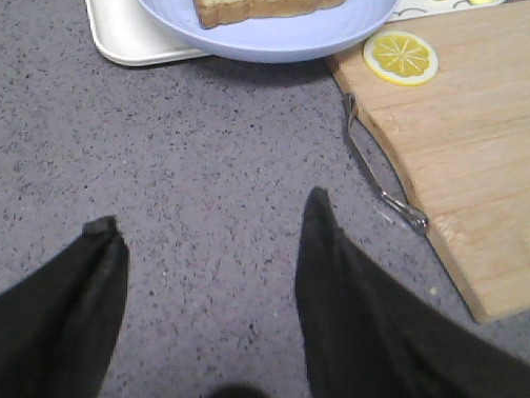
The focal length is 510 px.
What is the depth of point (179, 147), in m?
0.365
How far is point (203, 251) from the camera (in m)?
0.319
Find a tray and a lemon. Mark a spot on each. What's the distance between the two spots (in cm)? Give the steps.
Tray: pixel (127, 36), depth ≈ 42.4 cm
Lemon: pixel (398, 56), depth ≈ 40.5 cm
Gap across the image ≈ 21.6 cm
Depth gap = 42.4 - 40.5 = 1.9 cm
Straight-line distance = sqrt(gap across the image^2 + depth gap^2) = sqrt(21.6^2 + 1.9^2) = 21.7 cm
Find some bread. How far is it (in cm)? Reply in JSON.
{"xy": [223, 1], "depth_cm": 40.3}
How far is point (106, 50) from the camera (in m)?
0.400
